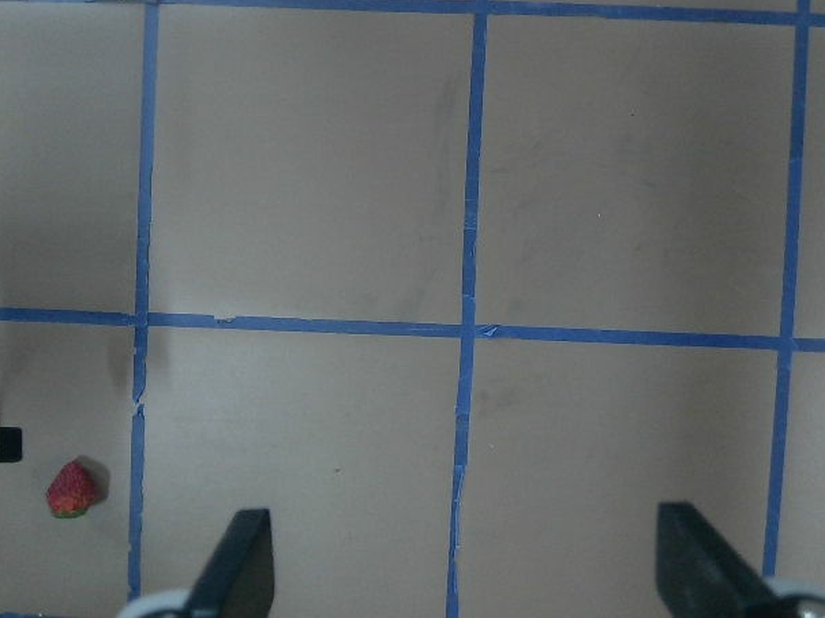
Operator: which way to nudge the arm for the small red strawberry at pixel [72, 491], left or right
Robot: I'd say left.
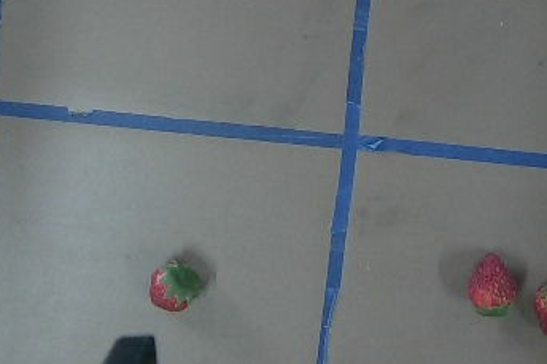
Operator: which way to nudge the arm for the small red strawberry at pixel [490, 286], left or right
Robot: I'd say right.
